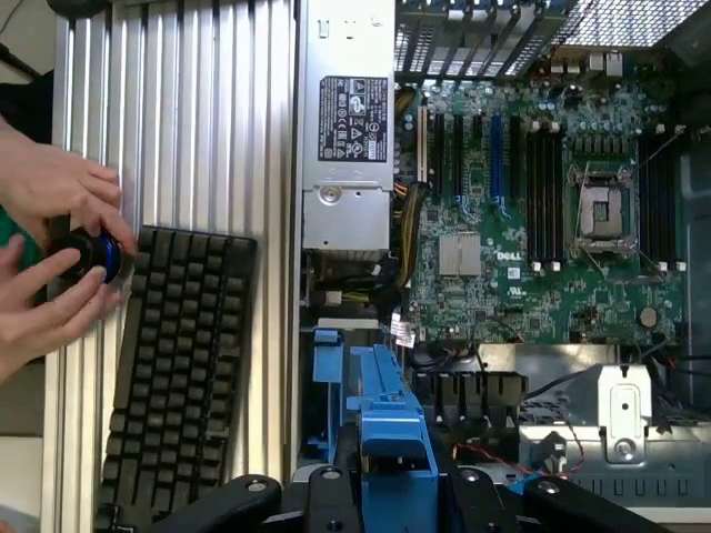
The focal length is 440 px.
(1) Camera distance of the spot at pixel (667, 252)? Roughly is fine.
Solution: 468 millimetres
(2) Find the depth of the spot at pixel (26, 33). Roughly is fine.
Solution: 829 millimetres
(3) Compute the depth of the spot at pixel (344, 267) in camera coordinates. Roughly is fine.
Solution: 386 millimetres
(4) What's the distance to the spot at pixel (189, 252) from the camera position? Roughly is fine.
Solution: 450 millimetres
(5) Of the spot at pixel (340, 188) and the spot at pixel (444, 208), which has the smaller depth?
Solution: the spot at pixel (340, 188)
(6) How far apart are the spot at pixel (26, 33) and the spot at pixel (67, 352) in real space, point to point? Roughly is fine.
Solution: 720 millimetres
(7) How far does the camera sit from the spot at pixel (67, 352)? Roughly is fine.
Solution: 477 millimetres
